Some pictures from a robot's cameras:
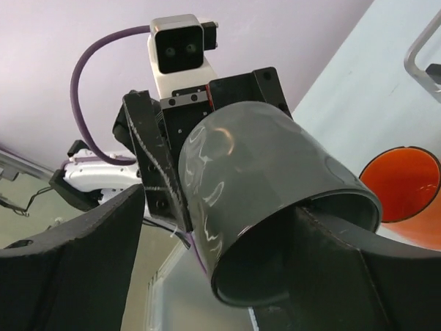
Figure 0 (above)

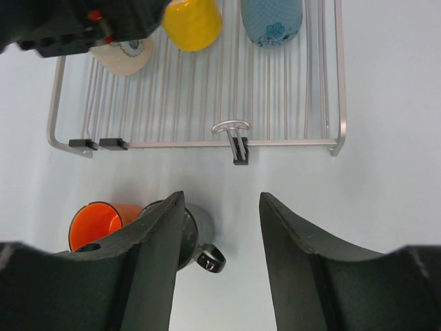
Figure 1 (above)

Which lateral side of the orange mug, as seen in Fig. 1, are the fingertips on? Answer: Right
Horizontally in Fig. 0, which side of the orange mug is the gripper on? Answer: Left
